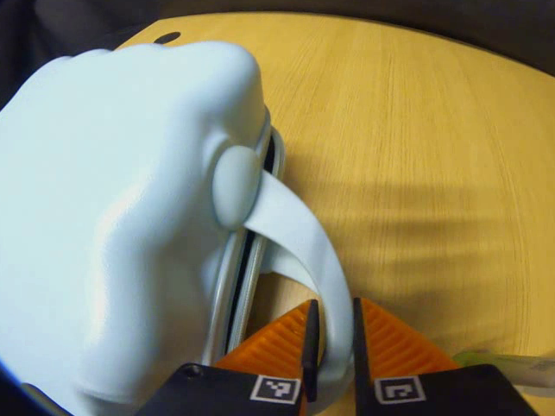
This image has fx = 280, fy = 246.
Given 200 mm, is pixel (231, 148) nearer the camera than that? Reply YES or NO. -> YES
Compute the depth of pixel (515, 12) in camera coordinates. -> 226 mm
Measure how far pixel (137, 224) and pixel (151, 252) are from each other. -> 12 mm
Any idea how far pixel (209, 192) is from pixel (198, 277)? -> 40 mm
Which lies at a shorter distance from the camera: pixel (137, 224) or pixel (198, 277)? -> Pixel (137, 224)
